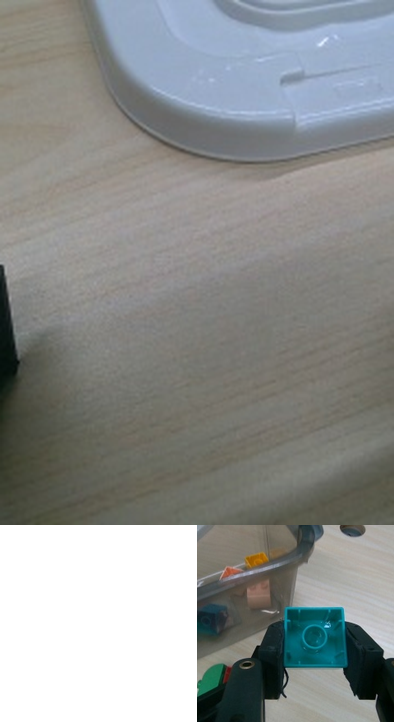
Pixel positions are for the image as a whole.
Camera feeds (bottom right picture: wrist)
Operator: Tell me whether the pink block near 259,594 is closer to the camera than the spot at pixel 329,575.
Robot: Yes.
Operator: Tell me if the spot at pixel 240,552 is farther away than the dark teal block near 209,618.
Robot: Yes.
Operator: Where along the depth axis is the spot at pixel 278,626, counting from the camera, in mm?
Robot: Around 96 millimeters.
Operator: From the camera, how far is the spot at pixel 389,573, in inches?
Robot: Around 11.5 inches.
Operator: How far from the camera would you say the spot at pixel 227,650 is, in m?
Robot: Around 0.238 meters.
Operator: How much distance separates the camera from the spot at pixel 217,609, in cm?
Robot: Around 15.3 centimeters.
